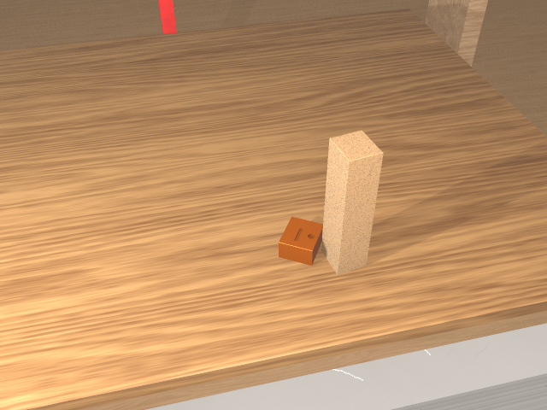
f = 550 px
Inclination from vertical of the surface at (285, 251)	0 deg
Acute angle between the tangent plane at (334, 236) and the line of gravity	0 deg
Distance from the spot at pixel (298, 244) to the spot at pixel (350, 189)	16.0 cm
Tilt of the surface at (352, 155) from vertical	89 deg
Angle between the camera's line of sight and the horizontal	41 deg
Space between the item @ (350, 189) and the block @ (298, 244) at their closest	0.5 cm
